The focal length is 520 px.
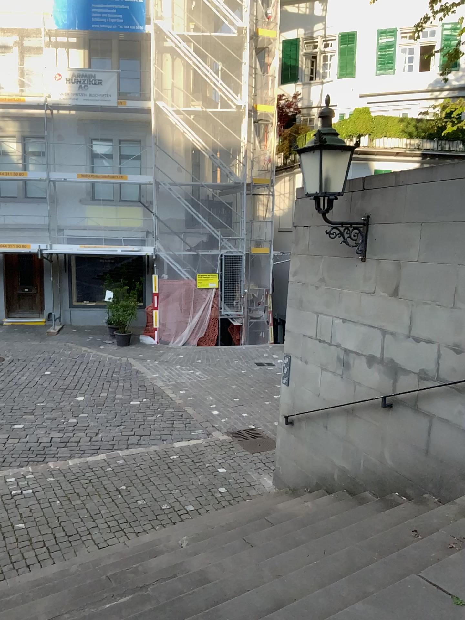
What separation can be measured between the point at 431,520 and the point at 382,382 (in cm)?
133

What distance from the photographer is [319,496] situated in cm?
466

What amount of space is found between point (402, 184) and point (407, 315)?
41.2 inches

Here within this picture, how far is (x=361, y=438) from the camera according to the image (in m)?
4.65

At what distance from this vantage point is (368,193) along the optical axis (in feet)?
15.0

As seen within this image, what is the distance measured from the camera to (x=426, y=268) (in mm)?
3930

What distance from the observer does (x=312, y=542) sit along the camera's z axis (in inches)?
128

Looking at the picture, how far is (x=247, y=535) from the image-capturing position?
3840mm

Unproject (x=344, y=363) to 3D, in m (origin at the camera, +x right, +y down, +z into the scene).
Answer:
(1.08, 0.58, 4.96)

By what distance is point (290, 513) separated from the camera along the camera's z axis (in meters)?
4.20

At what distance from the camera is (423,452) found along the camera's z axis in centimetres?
396

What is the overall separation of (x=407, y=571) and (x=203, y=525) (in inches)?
98.0

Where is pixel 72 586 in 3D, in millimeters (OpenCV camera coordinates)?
(-1093, 1947, 3568)

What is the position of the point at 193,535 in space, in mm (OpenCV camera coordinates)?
(-310, 1904, 4254)

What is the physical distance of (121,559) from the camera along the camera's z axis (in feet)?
13.1
